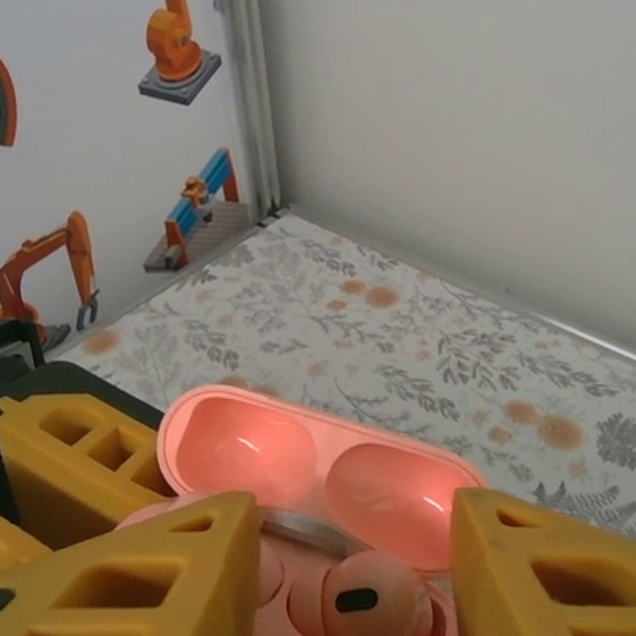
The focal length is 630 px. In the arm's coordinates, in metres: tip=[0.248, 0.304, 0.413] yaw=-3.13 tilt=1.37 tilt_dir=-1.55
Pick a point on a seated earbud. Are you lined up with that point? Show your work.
Seated earbud: pixel (366, 601)
Spot straight below the gripper: (357, 549)
Error right in the picture ≈ 0.001 m
Error up in the picture ≈ -0.008 m
Picture right, in the arm's axes = (cos(yaw), sin(yaw)) = (cos(-3.13), sin(-3.13)) = (-1.000, -0.012)
Picture up, in the arm's axes = (-sin(yaw), cos(yaw)) = (0.012, -1.000)
Move = error right × picture right + error up × picture up = 0.001 × (-1.000, -0.012) + (-0.008) × (0.012, -1.000) = (-0.001, 0.008) m
New position = tip + move = (0.248, 0.304) + (-0.001, 0.008) = (0.247, 0.312) m
Length of the move = √((-0.001)² + 0.008²) = 0.008 m
Lined up (within 0.02 m)? 0.008 < 0.02, so yes
